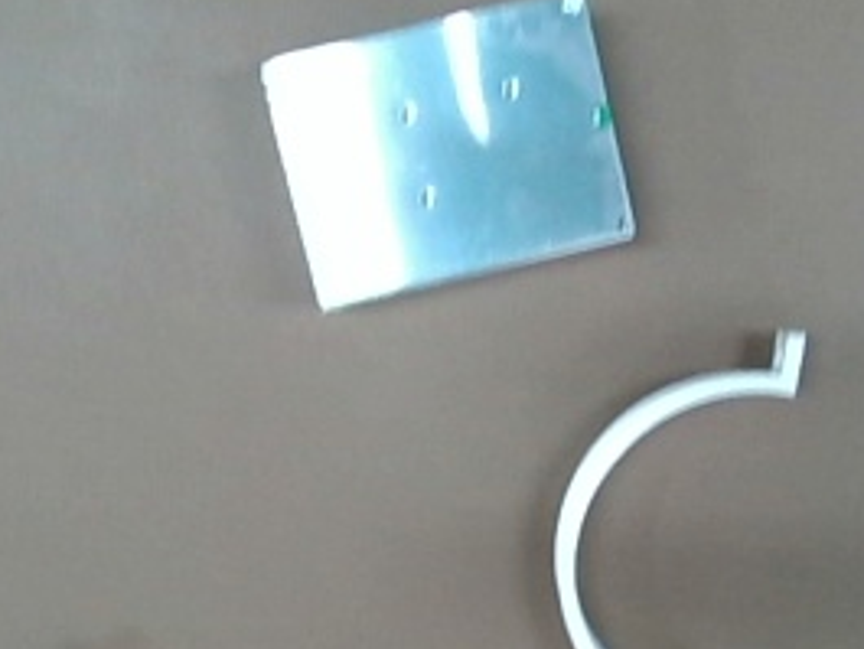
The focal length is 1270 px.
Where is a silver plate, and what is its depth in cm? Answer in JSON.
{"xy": [451, 151], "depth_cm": 50.0}
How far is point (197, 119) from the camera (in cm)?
53.6
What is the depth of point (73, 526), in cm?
56.0
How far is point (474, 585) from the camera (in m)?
0.565
